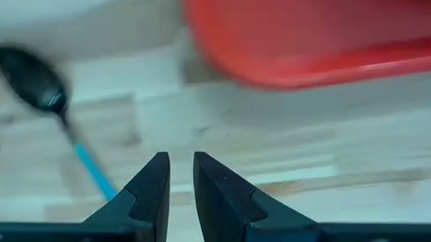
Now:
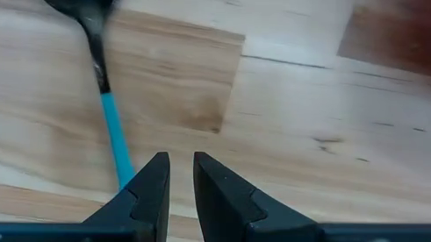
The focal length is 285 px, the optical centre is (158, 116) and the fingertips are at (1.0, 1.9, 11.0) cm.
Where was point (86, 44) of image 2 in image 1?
[59, 125]
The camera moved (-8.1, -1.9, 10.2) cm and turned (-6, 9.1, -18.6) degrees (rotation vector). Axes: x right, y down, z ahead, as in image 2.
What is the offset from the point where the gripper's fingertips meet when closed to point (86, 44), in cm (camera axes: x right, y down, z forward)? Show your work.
Match in image 1: (59, 125)
Lens distortion: small
Corrected for the turn = (59, 125) rotated by (6, -9.1, 18.6) degrees = (12, 53)
Shift in x = 12 − 86 = -74 px
Pixels from centre = 12 − 158 = -146 px
Depth = (focal length × move right − pixels from centre × move ahead) ÷ shift = (285 × (-8.1) − (-146) × 10.2) ÷ (-74) = (-2308.5 − (-1489.2)) ÷ (-74) = -819.3 ÷ (-74) = 11.1 cm
Right of the camera = (x − centre x) × depth ÷ focal length = (86 − 158) × 11.1 ÷ 285 = -2.8 cm
Down from the camera = (y − centre y) × depth ÷ focal length = (44 − 116) × 11.1 ÷ 285 = -2.8 cm
Offset = (right, down, depth) − fingertips = (-2.8, -2.8, 11.1) − (1.0, 1.9, 11.0) = (-3.8, -4.7, 0.1) cm
Between the fingers? no
